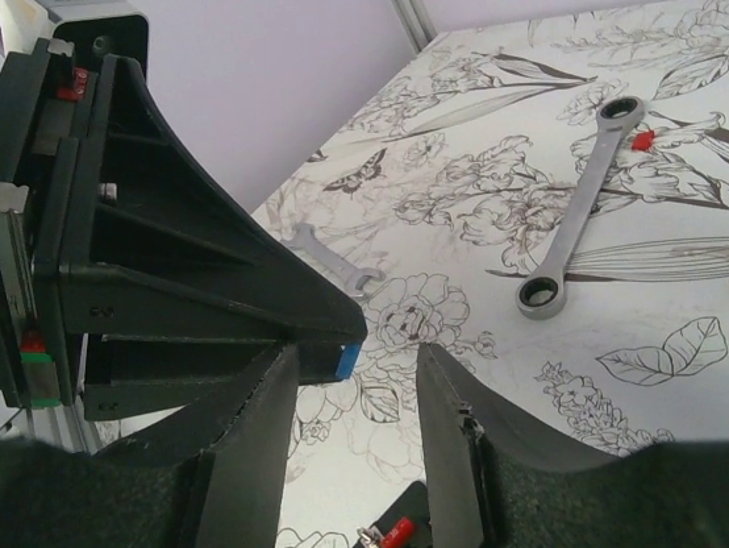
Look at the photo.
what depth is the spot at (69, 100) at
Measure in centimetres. 15.9 centimetres from the camera.
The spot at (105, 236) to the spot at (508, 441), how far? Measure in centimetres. Somewhere around 11.1 centimetres.
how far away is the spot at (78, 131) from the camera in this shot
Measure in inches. I'd say 5.8 inches.
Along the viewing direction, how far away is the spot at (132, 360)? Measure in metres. 0.149 metres, roughly.
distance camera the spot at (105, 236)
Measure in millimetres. Roughly 134 millimetres.
